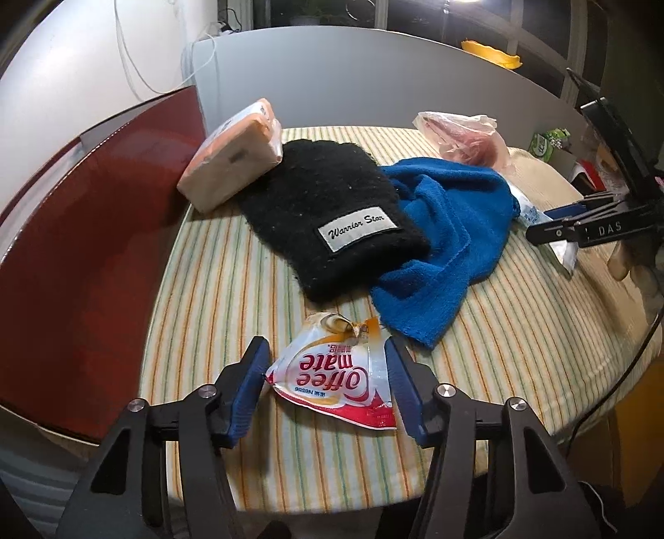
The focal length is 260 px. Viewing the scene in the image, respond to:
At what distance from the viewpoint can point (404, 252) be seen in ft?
0.447

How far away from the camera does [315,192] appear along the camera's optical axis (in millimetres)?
166

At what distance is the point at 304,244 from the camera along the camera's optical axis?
0.144 m

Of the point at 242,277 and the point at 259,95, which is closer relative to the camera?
the point at 242,277

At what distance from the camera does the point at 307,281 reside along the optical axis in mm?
134

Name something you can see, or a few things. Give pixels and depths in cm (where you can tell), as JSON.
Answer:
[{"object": "grey panel", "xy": [374, 79], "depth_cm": 51.7}, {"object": "black knit hat", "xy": [332, 212], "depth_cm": 15.5}, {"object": "pink plastic bag", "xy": [465, 137], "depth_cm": 22.2}, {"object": "orange tissue pack", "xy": [232, 157], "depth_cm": 16.4}, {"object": "blue towel", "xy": [447, 231], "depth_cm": 15.4}, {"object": "dark red board", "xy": [83, 249]}]

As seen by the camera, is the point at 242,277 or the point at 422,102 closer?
the point at 242,277

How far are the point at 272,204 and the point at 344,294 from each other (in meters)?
0.082

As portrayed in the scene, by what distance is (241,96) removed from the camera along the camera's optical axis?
1.715 feet

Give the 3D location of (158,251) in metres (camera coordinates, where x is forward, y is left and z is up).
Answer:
(0.152, 0.119, 0.018)

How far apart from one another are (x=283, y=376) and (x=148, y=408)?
2.28 inches

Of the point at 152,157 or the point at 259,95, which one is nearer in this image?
the point at 152,157

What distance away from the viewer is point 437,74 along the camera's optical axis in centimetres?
49.4

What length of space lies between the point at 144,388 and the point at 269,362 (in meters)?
0.079

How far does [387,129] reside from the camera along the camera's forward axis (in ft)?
1.080

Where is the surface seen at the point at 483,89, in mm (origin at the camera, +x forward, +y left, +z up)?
(512, -475, 567)

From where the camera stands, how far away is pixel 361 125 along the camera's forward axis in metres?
0.624

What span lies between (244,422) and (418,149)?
33.1cm
